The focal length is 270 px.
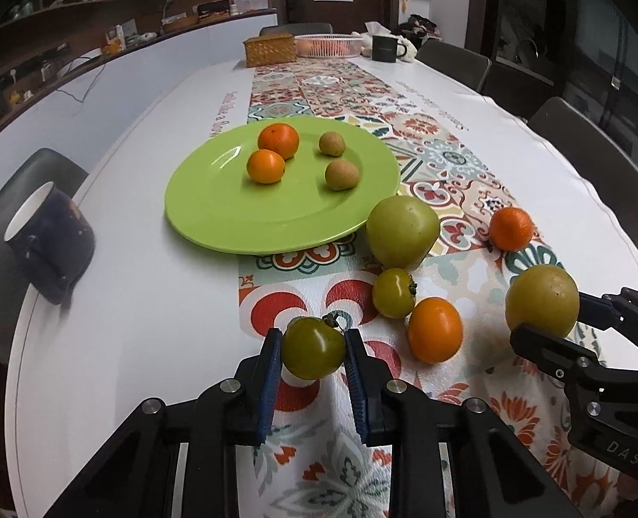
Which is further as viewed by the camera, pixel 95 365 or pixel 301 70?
pixel 301 70

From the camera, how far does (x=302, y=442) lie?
0.375 ft

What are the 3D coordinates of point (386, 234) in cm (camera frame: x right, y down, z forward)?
(3.9, -1.4, 15.1)

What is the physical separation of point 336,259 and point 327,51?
33.23 inches

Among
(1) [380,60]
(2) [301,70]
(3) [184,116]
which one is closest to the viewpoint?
(3) [184,116]

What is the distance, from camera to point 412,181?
0.242 m

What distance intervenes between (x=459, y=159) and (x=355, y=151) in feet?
0.440

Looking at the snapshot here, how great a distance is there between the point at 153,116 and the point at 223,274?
518mm

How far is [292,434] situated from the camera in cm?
11.7

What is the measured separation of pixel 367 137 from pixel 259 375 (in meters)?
0.256

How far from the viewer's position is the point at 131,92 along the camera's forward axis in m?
0.993

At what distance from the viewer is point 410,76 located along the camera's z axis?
55.1cm

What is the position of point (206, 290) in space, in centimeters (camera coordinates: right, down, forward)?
(-7.8, 2.1, 17.3)

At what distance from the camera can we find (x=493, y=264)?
0.592ft

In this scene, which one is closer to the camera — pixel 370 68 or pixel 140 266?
pixel 140 266

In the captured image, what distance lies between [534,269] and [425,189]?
0.468 feet

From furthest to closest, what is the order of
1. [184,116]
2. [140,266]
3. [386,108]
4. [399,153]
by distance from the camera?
[184,116] → [386,108] → [399,153] → [140,266]

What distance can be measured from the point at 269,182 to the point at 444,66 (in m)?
0.845

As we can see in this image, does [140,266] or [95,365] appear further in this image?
[140,266]

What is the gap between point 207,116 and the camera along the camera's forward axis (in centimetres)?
38.5

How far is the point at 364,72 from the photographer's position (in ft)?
1.811

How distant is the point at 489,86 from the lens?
1304 millimetres

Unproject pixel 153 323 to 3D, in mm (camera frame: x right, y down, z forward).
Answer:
(-116, 44, 157)
